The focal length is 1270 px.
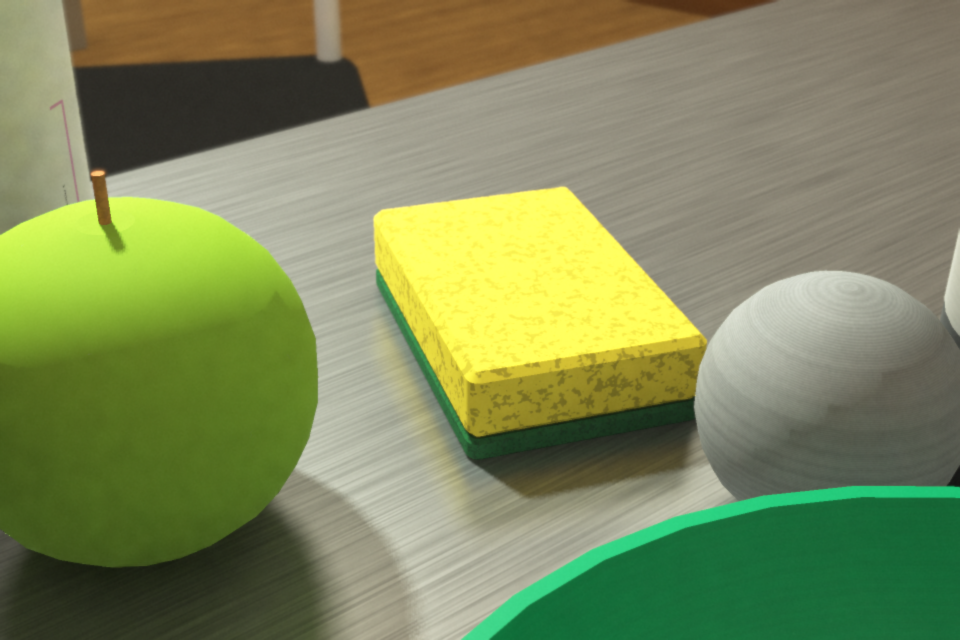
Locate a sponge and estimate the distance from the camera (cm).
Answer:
[533,322], 30.8 cm

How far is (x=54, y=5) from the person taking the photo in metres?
0.316

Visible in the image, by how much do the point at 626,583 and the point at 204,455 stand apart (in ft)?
0.275

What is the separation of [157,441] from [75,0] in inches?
111.81

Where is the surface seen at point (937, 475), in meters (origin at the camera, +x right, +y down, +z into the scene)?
(0.090, 0.031, 0.251)

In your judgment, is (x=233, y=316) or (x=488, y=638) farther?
(x=233, y=316)

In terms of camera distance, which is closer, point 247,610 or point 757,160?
point 247,610

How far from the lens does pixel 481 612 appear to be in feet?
0.839

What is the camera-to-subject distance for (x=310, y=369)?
10.12 inches

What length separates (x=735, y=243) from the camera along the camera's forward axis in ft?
1.311

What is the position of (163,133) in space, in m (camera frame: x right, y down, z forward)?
(-0.312, -0.184, 1.256)

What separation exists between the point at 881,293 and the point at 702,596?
8.6cm

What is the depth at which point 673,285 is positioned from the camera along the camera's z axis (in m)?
0.375

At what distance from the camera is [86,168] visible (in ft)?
1.130

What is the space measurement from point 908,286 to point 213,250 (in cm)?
22.1

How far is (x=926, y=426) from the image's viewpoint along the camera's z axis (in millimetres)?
245

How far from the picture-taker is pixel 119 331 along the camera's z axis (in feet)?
0.745

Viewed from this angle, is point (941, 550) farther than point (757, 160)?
No
